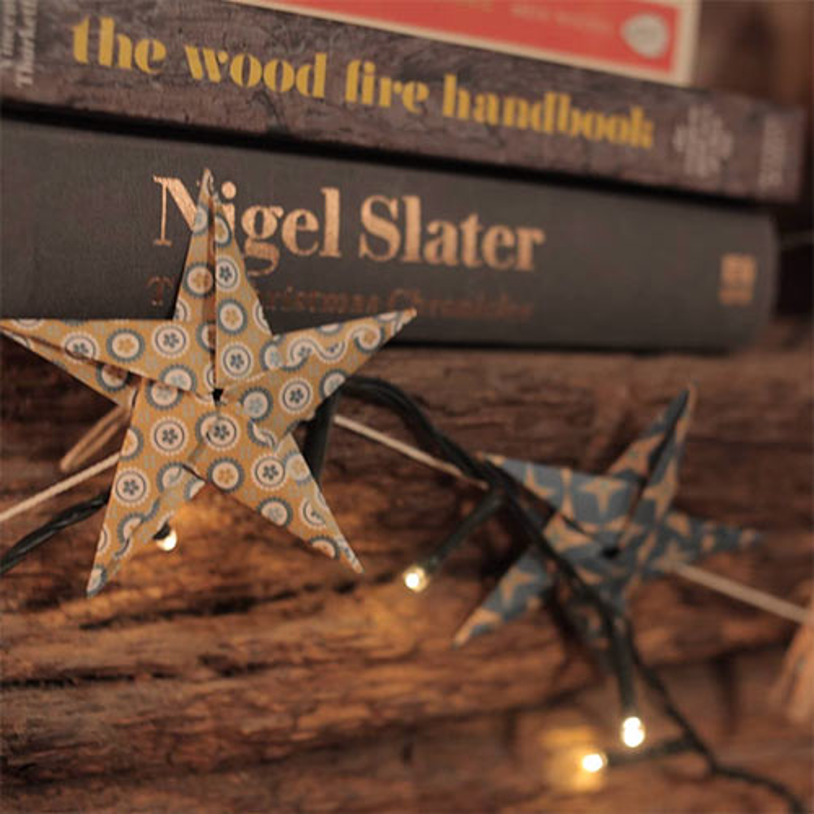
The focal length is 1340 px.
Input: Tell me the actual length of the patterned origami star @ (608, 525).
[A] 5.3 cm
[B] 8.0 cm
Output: [B] 8.0 cm
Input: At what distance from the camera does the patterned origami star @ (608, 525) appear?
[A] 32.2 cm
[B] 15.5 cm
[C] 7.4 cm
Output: [A] 32.2 cm
